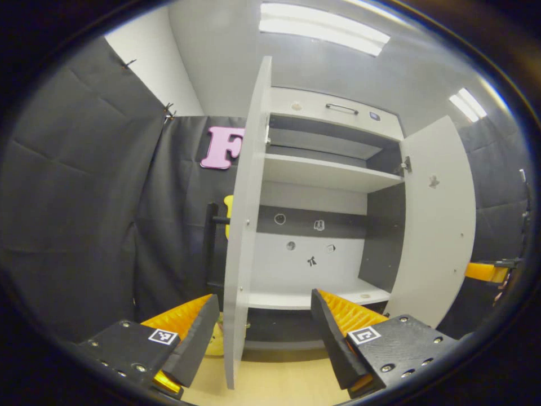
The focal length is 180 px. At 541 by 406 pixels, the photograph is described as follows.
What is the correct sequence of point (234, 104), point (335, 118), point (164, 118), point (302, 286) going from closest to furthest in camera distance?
point (335, 118) → point (302, 286) → point (164, 118) → point (234, 104)

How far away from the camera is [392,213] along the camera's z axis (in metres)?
0.252

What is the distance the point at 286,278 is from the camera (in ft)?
1.004

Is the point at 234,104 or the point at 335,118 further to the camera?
the point at 234,104

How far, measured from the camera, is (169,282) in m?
0.350

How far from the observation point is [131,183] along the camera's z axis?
1.034 ft

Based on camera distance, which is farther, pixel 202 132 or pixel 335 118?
pixel 202 132

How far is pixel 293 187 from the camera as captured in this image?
32.8 centimetres

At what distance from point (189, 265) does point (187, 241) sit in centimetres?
6.4

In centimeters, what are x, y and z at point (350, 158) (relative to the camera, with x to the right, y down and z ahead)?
(16.4, -10.2, 33.3)

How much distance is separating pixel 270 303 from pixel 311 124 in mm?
299

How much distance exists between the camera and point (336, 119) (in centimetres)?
21.8

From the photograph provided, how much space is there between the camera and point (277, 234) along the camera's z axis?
318 mm

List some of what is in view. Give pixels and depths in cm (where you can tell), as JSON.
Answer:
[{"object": "black handle", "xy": [211, 237]}, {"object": "shoe cabinet", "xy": [321, 170], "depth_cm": 23.6}]

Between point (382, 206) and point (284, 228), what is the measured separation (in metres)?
0.188

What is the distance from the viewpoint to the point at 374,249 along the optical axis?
28.5cm

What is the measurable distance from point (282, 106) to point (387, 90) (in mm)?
985

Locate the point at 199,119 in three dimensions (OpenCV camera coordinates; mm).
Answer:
(-197, -271, 432)
